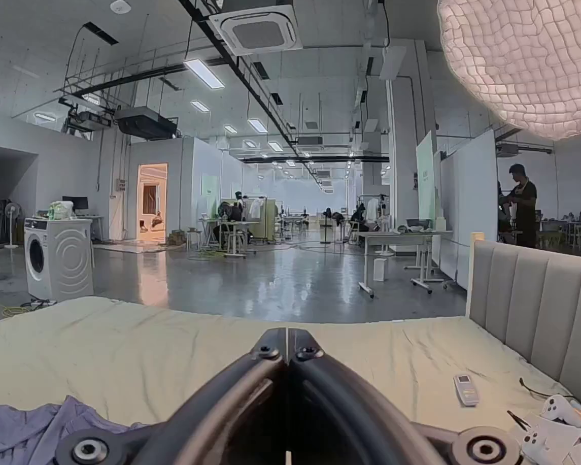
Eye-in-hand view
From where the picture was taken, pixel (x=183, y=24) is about 4.97 meters away.
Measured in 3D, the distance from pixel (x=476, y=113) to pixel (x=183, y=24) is 7.92 meters.
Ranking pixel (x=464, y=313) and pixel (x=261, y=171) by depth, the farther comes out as pixel (x=261, y=171).
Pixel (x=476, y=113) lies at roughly 6.52 meters from the camera.
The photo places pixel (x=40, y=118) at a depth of 5.86 meters.
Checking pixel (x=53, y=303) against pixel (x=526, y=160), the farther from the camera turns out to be pixel (x=526, y=160).
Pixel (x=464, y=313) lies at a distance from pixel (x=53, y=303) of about 3.94 meters.
